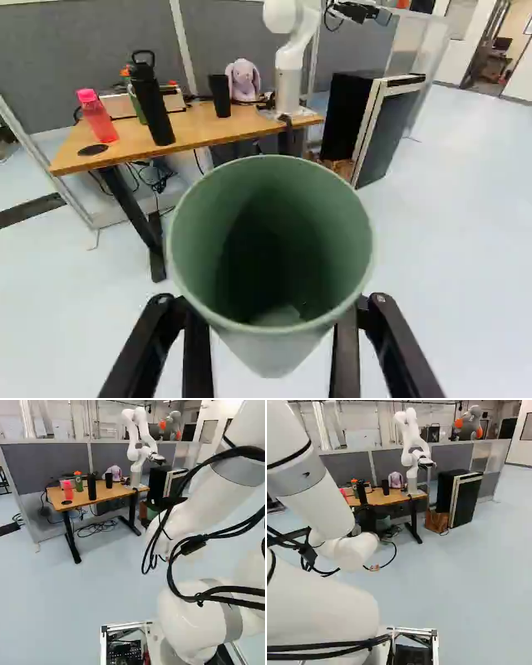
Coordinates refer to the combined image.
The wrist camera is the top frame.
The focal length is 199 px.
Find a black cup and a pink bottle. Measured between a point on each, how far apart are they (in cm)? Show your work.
Black cup: pixel (219, 95), depth ≈ 88.1 cm
Pink bottle: pixel (99, 120), depth ≈ 66.3 cm
Offset in the image plane ≈ 40.4 cm
Depth offset = 88.1 − 66.3 = 21.8 cm
Straight-line distance = √(offset in the image plane² + depth offset²) = √(40.4² + 21.8²) = 45.9 cm
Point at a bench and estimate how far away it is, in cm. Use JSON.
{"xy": [195, 133], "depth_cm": 79.6}
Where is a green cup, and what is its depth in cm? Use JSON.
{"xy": [271, 249], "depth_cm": 16.1}
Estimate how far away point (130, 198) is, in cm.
86.6
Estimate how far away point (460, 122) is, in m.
3.046
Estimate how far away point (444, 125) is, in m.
2.920
